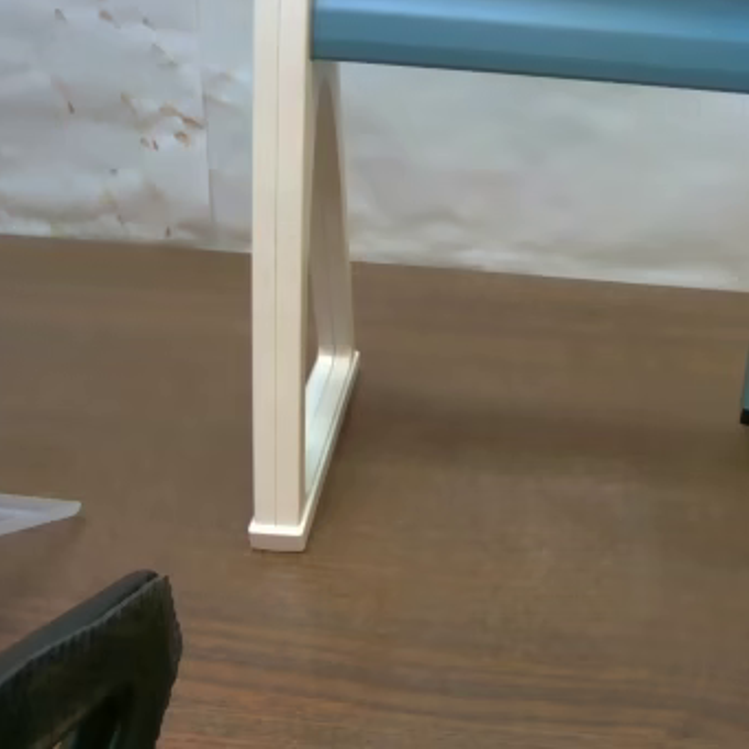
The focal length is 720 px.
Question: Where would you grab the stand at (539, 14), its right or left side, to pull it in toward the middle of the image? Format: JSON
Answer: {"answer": "left"}

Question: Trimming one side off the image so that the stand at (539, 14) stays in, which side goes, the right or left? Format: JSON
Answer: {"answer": "left"}

